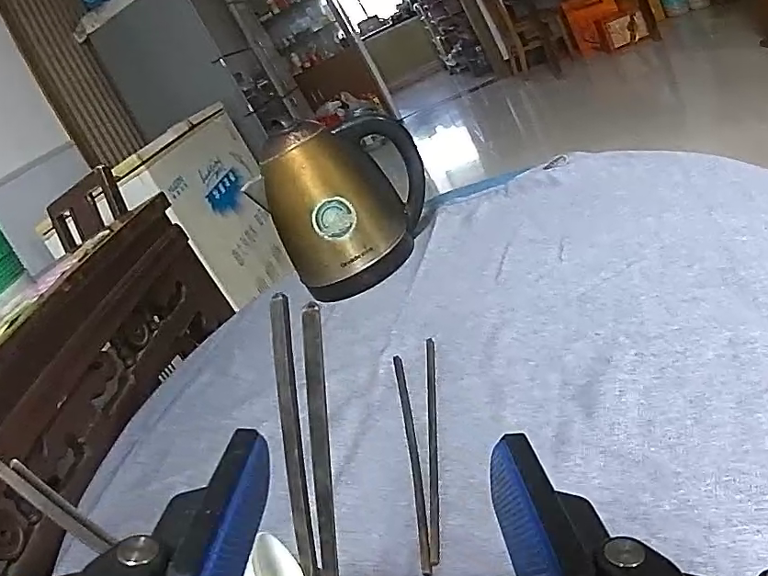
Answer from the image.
In the real world, how wide is the kettle @ (346, 230)? In cm, please. Return JSON. Answer: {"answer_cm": 21.3}
Please report the distance between the lens and the kettle @ (346, 230). In cm, please. Return JSON. Answer: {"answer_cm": 67.9}
